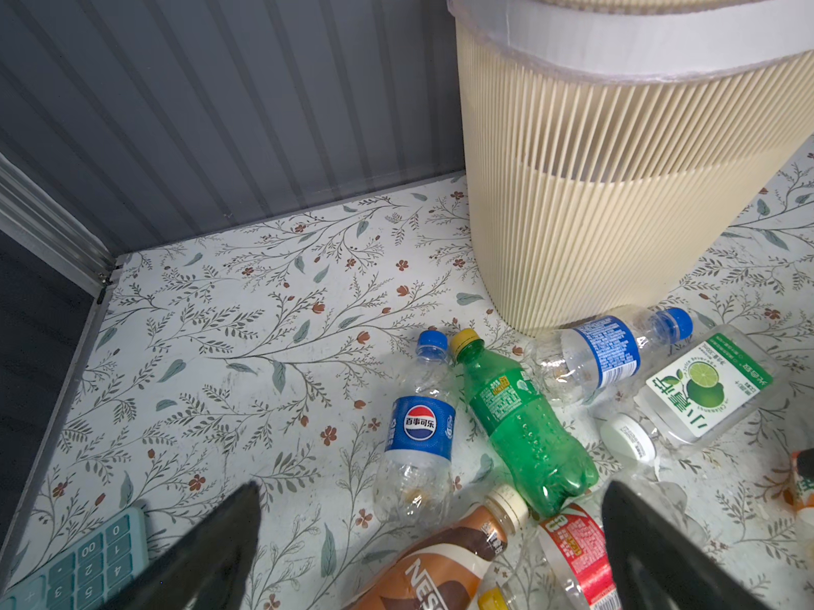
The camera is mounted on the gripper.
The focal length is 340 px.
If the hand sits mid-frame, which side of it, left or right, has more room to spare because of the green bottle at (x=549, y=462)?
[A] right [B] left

[B]

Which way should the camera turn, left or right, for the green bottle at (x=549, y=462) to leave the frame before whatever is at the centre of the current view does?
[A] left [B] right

[A]

